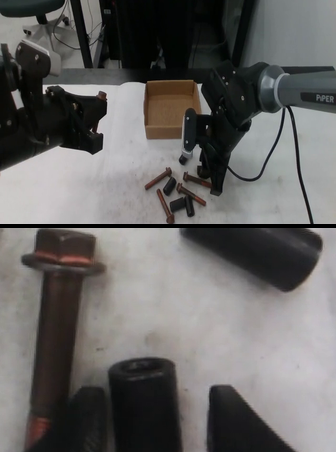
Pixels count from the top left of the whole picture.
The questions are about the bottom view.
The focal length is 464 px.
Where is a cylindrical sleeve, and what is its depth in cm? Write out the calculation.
Location: (145, 430)
Edge pixels: (114, 434), (180, 428)
Apparent span = √((180 − 114)² + (434 − 428)²) = 66 px
True span ≈ 1.7 cm
Distance from the camera = focal length × true span / apparent span = 464 × 1.7 / 66 = 12.0 cm
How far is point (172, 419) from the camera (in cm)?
11.5
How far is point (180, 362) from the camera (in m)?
0.132
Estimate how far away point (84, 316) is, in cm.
12.6
